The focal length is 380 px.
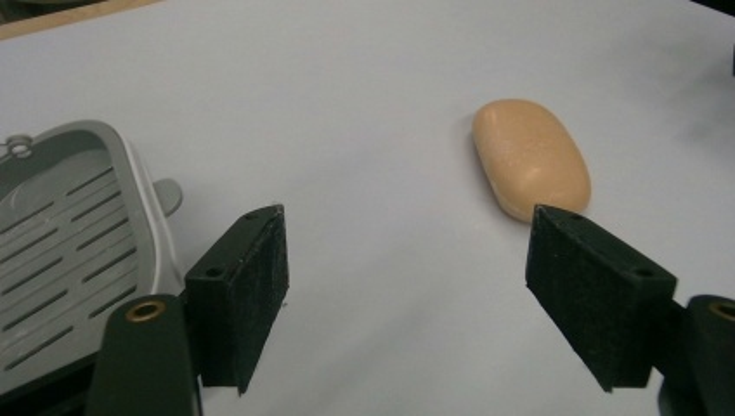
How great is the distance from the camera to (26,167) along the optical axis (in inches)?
6.71

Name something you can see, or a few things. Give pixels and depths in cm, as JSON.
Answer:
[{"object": "dish", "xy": [70, 252], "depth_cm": 15.0}, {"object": "soap bar", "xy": [531, 158], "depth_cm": 20.3}]

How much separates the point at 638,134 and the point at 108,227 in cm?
31.3

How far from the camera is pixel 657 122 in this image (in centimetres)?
26.1

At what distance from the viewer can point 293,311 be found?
172 mm

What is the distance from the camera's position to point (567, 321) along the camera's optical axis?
82 mm

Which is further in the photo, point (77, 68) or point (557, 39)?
point (557, 39)

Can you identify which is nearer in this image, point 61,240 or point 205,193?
point 61,240

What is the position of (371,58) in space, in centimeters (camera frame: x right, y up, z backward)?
(0.5, 11.8, -29.7)

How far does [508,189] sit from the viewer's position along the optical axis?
19.9 cm

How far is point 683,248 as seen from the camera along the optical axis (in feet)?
0.65

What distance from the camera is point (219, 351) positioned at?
6.8cm

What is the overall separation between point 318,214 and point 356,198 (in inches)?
0.93

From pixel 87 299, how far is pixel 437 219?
16.0cm

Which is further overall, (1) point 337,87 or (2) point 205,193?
(1) point 337,87

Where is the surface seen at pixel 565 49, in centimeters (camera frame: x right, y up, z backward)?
(17.0, 13.4, -31.6)

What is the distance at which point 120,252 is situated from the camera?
14.4 cm
